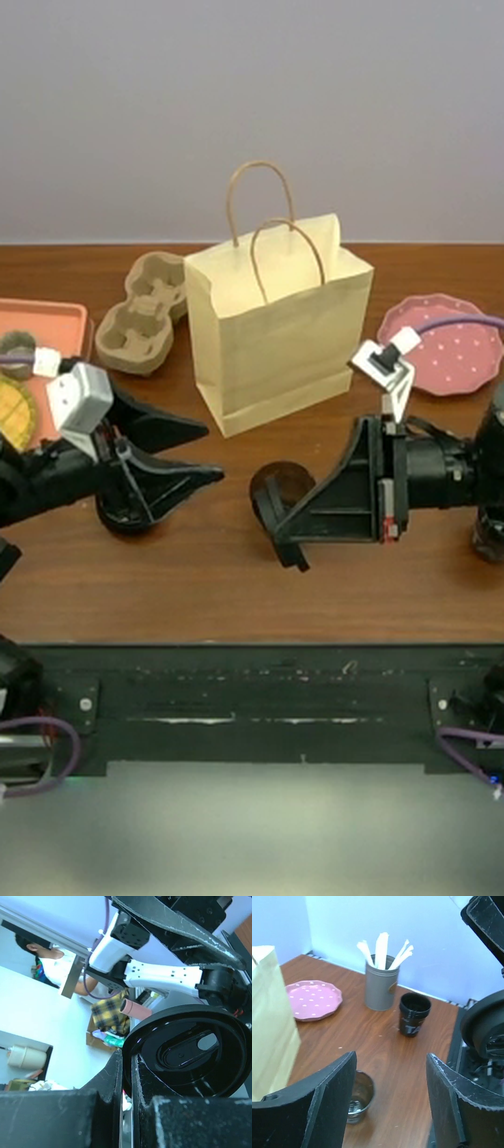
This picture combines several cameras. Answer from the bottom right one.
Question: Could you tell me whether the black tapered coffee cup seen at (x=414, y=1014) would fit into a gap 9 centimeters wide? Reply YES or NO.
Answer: YES

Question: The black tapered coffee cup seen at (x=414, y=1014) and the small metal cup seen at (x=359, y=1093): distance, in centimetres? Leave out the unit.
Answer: 23.9

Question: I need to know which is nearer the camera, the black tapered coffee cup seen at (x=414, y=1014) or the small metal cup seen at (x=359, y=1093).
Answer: small metal cup

